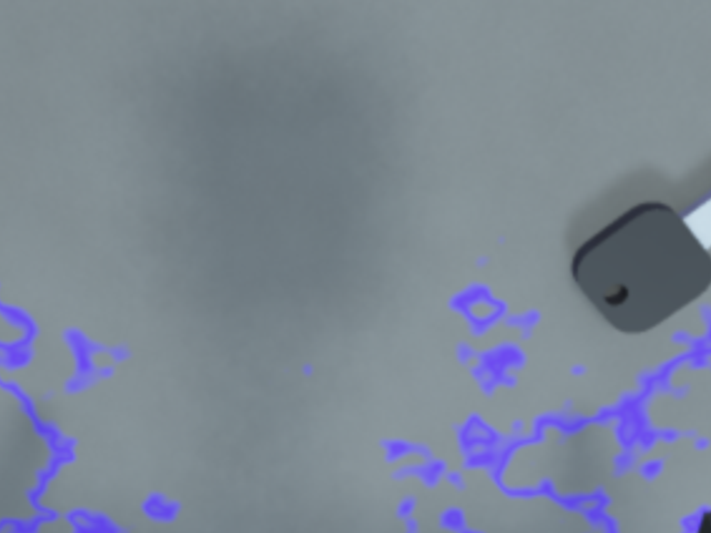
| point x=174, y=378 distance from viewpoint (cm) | 14.2 |
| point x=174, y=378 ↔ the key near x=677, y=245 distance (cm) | 9.0 |
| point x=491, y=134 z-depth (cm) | 12.4 |
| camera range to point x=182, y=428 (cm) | 14.6 |
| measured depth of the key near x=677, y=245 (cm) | 12.8 |
